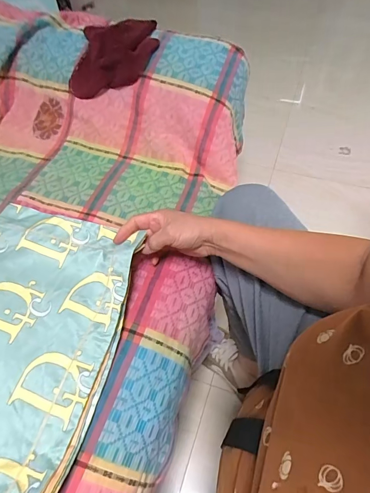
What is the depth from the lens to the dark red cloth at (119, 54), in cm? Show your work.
Edge pixels: (71, 92), (156, 21)
Physical size across the view ≈ 23.1 cm
Size in the image = √((156 − 71)² + (92 − 21)²) = 111 px
Focal length ≈ 340 px
Distance from the camera = focal length × physical size / size in the image = 340 × 23.1 / 111 = 70.8 cm
